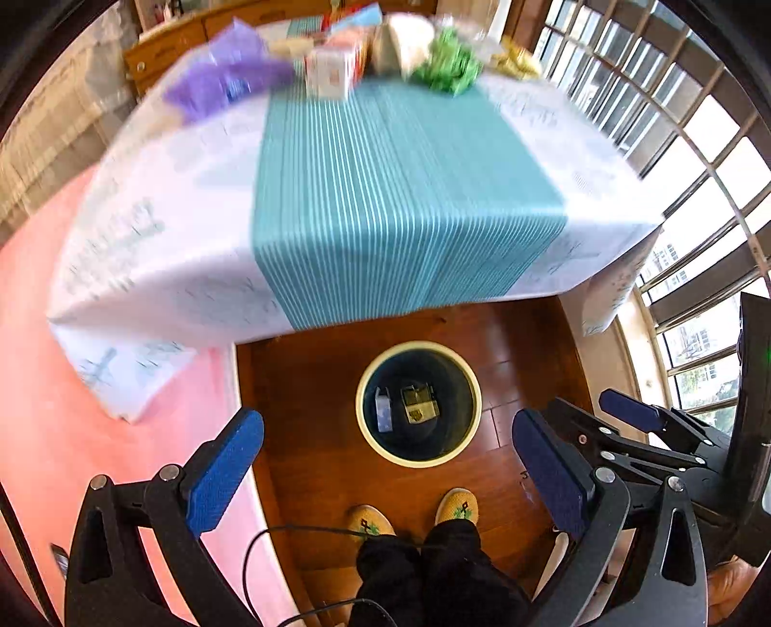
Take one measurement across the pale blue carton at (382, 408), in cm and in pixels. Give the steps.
True size ≈ 9.9 cm
Endpoints: (381, 393), (385, 432)
Apparent size = √((385 − 381)² + (432 − 393)²) = 39 px
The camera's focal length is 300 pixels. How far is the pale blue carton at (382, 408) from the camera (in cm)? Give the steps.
Distance from the camera = focal length × true size / apparent size = 300 × 9.9 / 39 = 76.2 cm
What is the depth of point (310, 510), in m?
0.65
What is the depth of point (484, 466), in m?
0.72
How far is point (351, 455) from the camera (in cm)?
71.2
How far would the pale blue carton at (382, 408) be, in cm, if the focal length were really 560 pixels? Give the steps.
Distance from the camera = focal length × true size / apparent size = 560 × 9.9 / 39 = 142.2 cm
